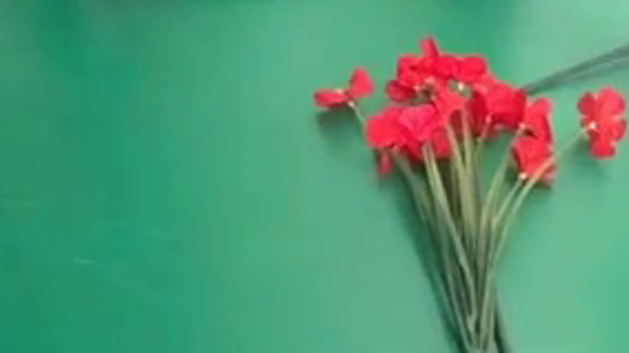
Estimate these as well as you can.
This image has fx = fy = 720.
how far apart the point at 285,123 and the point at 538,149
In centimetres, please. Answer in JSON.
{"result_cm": 14.3}
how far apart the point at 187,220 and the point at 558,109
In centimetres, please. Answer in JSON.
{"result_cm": 22.0}
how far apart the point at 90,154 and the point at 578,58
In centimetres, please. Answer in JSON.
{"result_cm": 29.7}
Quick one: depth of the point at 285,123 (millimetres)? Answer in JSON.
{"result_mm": 423}
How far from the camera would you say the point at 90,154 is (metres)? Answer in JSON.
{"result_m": 0.414}
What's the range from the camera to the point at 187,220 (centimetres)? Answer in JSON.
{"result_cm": 37.5}
